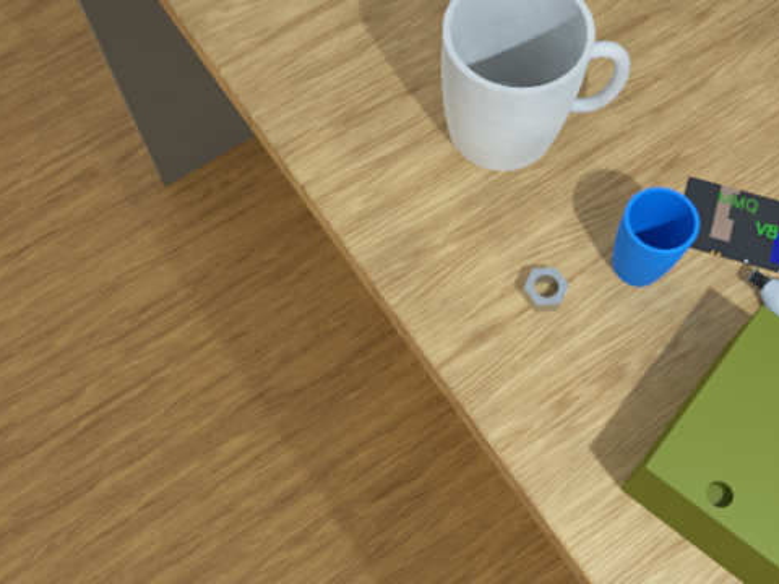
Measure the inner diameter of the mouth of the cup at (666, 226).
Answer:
4 centimeters.
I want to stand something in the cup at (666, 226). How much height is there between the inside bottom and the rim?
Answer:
6 centimeters.
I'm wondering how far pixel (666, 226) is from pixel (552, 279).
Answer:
8 centimeters.
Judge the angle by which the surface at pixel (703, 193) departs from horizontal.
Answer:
0 deg.
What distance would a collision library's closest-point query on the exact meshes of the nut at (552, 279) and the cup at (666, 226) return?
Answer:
3 centimeters.
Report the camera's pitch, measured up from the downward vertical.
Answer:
22 deg.
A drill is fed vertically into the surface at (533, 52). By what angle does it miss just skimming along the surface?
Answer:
6 deg.
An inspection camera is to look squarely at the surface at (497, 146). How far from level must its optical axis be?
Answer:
6 deg.
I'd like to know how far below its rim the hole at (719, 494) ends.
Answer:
1 centimeter.
